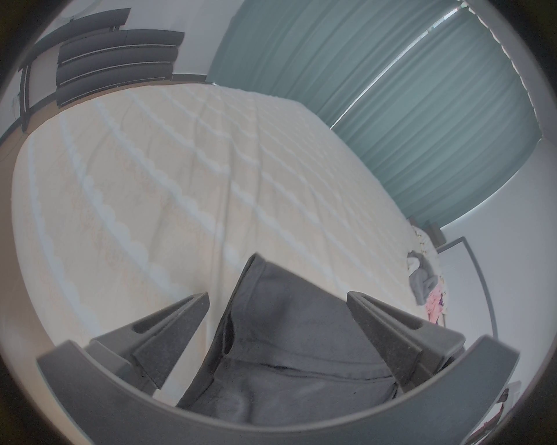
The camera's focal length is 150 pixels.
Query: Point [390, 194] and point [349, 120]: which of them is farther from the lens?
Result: point [390, 194]
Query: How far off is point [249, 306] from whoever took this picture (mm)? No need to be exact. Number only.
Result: 136
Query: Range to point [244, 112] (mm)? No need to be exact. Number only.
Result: 359
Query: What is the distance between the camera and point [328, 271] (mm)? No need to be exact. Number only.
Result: 234
